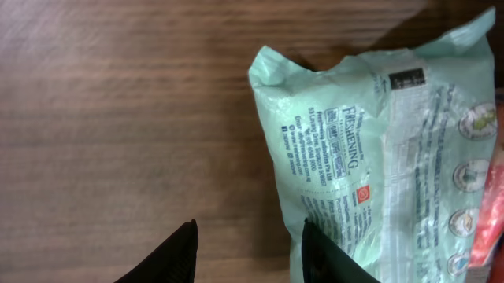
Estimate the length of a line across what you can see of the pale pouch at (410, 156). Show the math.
Actual size ≈ 7.6 cm
Edges: (275, 179), (495, 142)
Size in pixels = √((495 - 275)² + (179 - 142)²) = 223 px
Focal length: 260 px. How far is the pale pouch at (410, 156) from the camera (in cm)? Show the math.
Distance = focal length × actual size / size in pixels = 260 × 7.6 / 223 = 8.9 cm
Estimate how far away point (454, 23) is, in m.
0.095
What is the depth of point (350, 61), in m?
0.092
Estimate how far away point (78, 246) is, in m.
0.118
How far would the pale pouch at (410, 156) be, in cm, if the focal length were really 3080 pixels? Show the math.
Distance = focal length × actual size / size in pixels = 3080 × 7.6 / 223 = 105.0 cm
